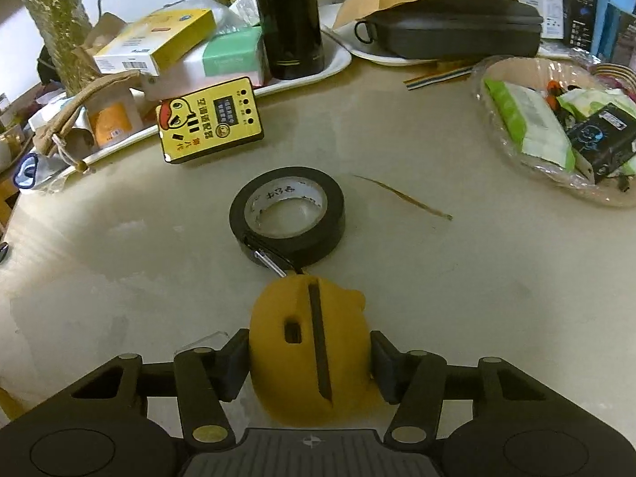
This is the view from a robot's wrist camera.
Q1. Wider than 0.77 in? I mean the yellow rounded case at pixel 311,349.
A) Yes
B) No
A1. A)

Q2. Depth estimate for the black zip case at pixel 455,29, please.
A) 20.7 in
B) 10.3 in
A2. B)

Q3. Please determine how far apart the black zip case at pixel 455,29 and the black tape roll at pixel 287,214 are.
A) 10.3 in
B) 5.9 in
A3. A)

Q4. the depth at the yellow rounded case at pixel 311,349?
A) 2.7 in
B) 7.4 in
C) 4.5 in
A4. C)

